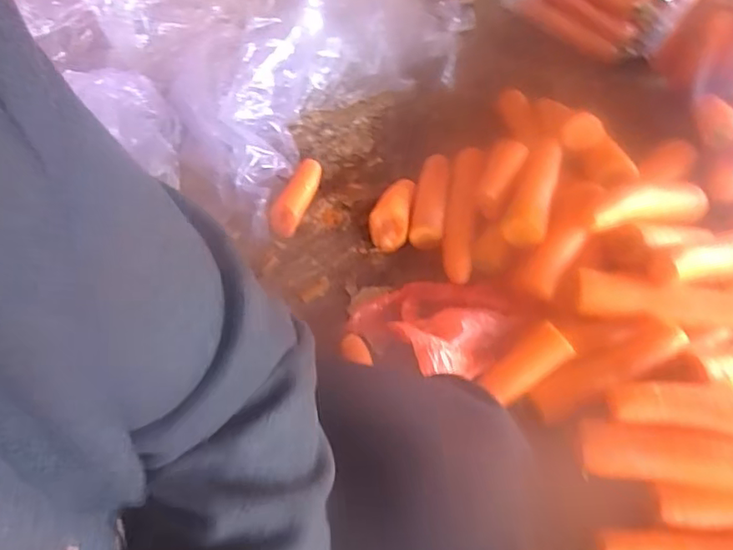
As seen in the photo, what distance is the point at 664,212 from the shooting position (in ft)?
2.284

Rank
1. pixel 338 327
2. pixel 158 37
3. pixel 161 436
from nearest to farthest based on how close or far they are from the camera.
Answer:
pixel 161 436, pixel 338 327, pixel 158 37

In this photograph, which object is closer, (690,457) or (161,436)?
(161,436)

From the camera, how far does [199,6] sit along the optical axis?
0.796 m

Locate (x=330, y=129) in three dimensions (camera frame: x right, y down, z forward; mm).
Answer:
(-55, -213, 835)

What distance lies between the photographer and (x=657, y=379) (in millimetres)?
564

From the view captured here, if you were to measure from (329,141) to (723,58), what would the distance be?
1.743 ft

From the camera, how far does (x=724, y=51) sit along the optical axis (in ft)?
2.643

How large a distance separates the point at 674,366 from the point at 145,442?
1.563ft

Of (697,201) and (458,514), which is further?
(697,201)

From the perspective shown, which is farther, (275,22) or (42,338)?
(275,22)

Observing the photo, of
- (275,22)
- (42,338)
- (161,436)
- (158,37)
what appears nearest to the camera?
(42,338)

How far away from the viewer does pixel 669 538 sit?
1.679 ft

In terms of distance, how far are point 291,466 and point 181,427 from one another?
2.35 inches

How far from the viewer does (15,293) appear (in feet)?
0.513

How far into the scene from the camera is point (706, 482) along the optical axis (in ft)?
1.717

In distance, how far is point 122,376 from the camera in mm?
207

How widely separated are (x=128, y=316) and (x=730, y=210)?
773 mm

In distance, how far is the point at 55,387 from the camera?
0.179 m

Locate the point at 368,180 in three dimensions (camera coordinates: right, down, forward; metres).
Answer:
(0.000, -0.127, 0.778)

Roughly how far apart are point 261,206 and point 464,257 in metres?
0.232

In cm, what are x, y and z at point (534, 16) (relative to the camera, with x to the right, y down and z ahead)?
(28.9, -45.2, 101.2)

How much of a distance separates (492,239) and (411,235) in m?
0.090
